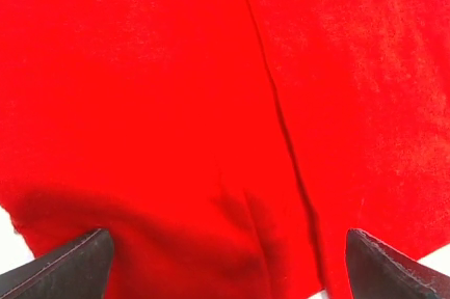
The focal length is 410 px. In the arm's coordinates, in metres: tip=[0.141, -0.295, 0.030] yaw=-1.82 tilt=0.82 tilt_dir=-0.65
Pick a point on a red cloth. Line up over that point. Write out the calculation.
Red cloth: pixel (229, 94)
Where the gripper would land: (212, 230)
Offset right in the picture ≈ 0.009 m
Offset up in the picture ≈ 0.054 m
Picture right, in the arm's axes = (cos(yaw), sin(yaw)) = (cos(-1.82), sin(-1.82)) = (-0.247, -0.969)
Picture up, in the arm's axes = (-sin(yaw), cos(yaw)) = (0.969, -0.247)
Move = offset right * picture right + offset up * picture up = 0.009 * (-0.247, -0.969) + 0.054 * (0.969, -0.247) = (0.050, -0.022) m
New position = tip + move = (0.141, -0.295) + (0.050, -0.022) = (0.191, -0.317) m
Distance to move = sqrt(0.050^2 + (-0.022)^2) = 0.055 m
Lined up before the move (within 0.02 m)? 0.055 >= 0.02, so no
